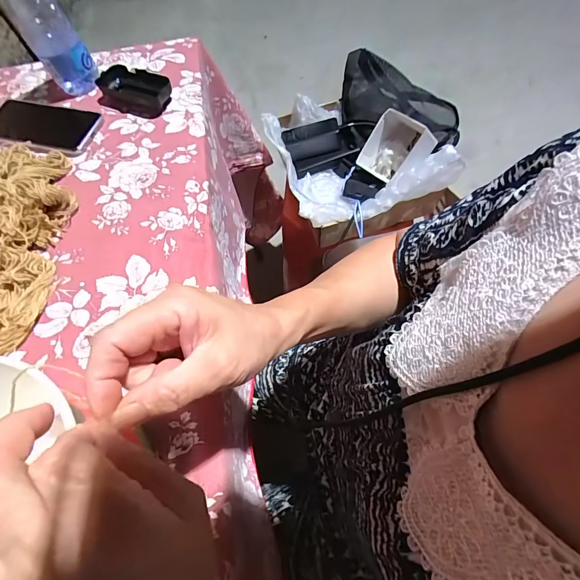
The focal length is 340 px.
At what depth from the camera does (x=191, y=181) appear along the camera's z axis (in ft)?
1.442

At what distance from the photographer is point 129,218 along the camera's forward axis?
0.425 m

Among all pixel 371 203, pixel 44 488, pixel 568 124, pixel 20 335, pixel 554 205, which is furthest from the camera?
pixel 568 124

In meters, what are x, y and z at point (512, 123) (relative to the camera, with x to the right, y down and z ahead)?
(1.087, -0.814, 1.635)

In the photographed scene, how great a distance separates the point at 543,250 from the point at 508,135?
1.877 m

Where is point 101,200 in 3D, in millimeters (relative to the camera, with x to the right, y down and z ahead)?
(-241, -115, 441)

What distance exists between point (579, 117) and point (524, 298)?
6.956 feet

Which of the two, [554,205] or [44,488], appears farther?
[554,205]

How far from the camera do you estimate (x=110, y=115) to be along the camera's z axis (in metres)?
0.508

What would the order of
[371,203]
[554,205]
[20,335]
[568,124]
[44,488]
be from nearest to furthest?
1. [44,488]
2. [554,205]
3. [20,335]
4. [371,203]
5. [568,124]

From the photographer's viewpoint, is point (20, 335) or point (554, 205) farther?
point (20, 335)

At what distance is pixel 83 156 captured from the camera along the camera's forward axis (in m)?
0.477

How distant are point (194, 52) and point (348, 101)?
0.357 metres

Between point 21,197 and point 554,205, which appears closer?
point 554,205

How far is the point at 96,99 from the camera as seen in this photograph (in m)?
0.529

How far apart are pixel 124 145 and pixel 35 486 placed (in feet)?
1.525

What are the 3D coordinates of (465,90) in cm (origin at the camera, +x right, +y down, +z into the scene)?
(86.6, -98.8, 165.6)

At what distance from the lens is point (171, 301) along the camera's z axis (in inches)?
7.63

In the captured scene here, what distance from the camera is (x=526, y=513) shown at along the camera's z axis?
0.506 feet

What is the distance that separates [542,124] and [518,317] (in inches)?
78.94

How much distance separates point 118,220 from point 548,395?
0.448 metres

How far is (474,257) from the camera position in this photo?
234 mm

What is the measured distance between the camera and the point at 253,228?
1.065m
